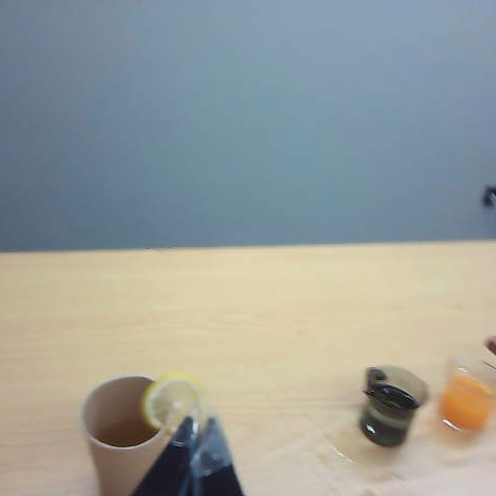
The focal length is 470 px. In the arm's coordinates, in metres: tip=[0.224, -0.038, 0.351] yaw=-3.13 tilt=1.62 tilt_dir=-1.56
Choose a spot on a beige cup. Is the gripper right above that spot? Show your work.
Beige cup: at (121, 436)
Where the gripper would land: below the picture
Offset right in the picture ≈ -0.096 m
Offset up in the picture ≈ 0.241 m
Picture right, in the arm's axes = (cos(yaw), sin(yaw)) = (cos(-3.13), sin(-3.13)) = (-1.000, -0.012)
Picture up, in the arm's axes = (-sin(yaw), cos(yaw)) = (0.012, -1.000)
Move = offset right × picture right + offset up × picture up = -0.096 × (-1.000, -0.012) + 0.241 × (0.012, -1.000) = (0.099, -0.240) m
Goal = tip + move = (0.224, -0.038) + (0.099, -0.240) = (0.323, -0.278) m
Length of the move = √(0.099² + (-0.240)²) = 0.260 m
Lined up (within 0.02 m)? 0.260 ≥ 0.02, so no
